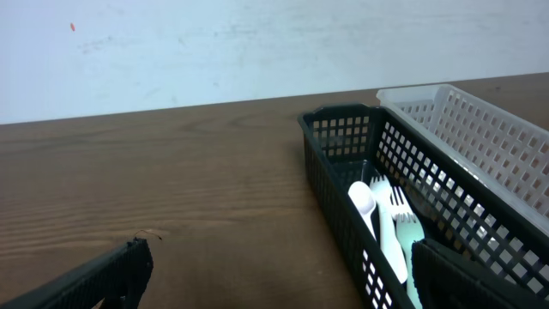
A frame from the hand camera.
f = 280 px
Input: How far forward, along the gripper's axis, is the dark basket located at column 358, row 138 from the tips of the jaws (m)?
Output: I'd say 0.300 metres.
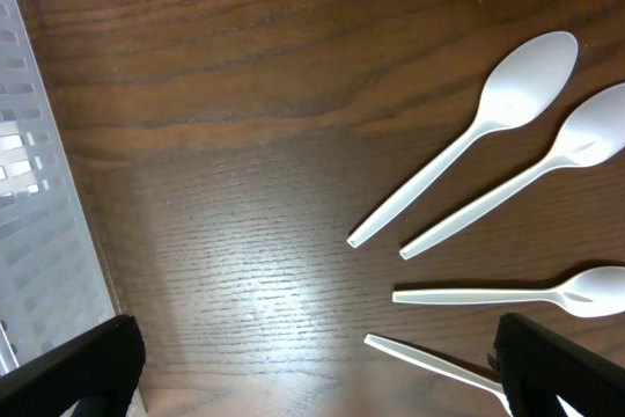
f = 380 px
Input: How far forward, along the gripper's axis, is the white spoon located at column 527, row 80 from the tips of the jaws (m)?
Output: I'd say 0.143 metres.
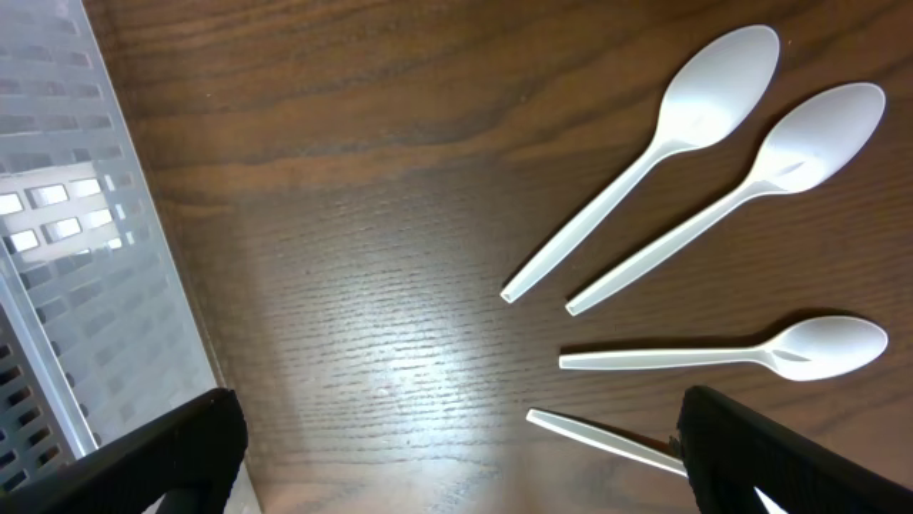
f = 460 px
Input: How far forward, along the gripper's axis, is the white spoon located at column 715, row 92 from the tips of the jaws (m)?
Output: I'd say 0.143 metres.
